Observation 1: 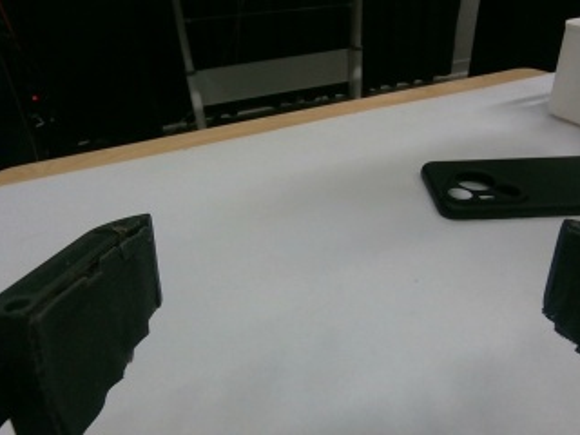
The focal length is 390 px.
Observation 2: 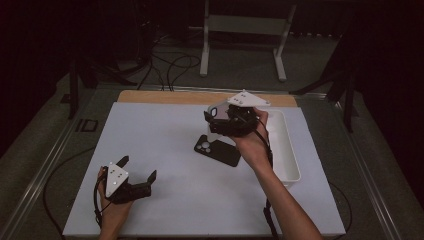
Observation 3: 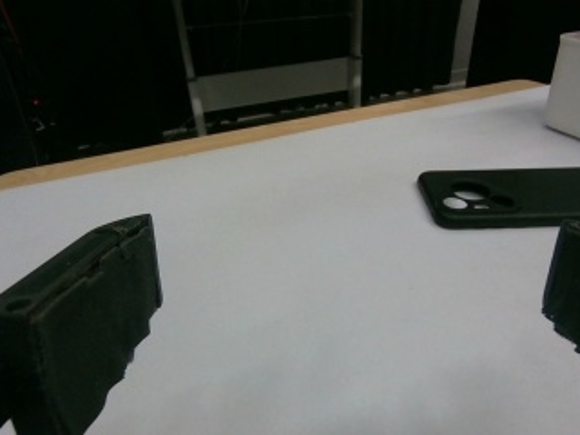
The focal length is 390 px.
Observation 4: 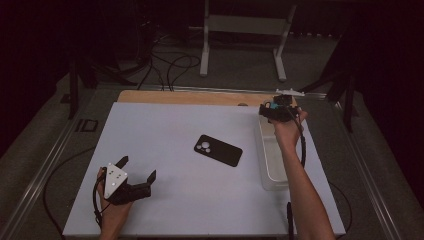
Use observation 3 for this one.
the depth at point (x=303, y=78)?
181.5 cm
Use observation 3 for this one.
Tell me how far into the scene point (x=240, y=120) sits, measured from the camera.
224.0 cm
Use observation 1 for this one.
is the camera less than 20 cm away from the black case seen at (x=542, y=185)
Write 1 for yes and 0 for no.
0
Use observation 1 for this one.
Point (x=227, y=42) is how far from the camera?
178.9 cm
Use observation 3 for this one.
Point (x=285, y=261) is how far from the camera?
26.4 cm
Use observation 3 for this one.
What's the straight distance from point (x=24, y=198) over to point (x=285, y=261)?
25.4 cm
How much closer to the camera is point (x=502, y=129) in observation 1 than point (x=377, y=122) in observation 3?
7.1 cm
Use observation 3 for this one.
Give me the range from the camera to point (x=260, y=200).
33.4 cm
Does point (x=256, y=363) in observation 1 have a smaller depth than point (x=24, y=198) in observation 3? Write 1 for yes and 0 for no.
1
